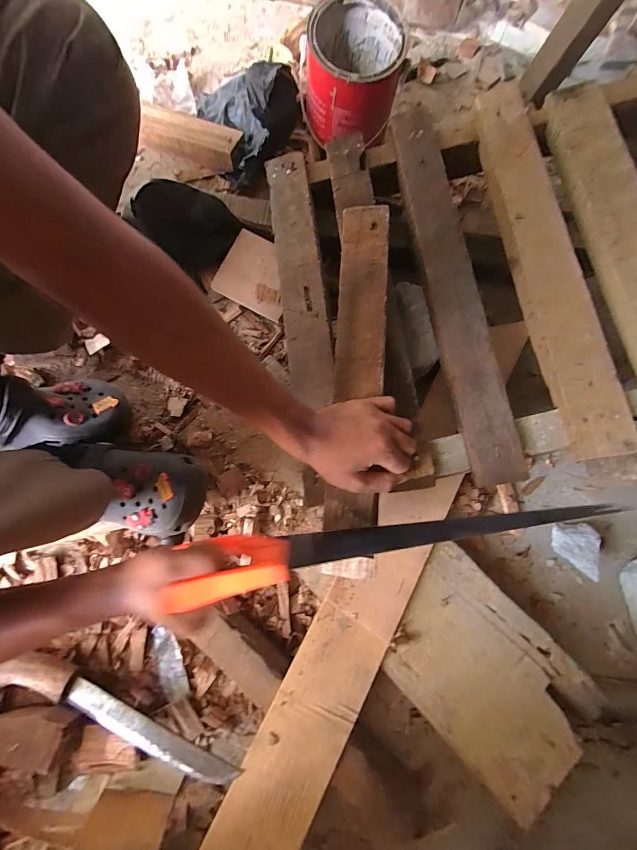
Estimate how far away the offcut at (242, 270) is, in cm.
55.1
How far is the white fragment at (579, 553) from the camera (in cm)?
48.9
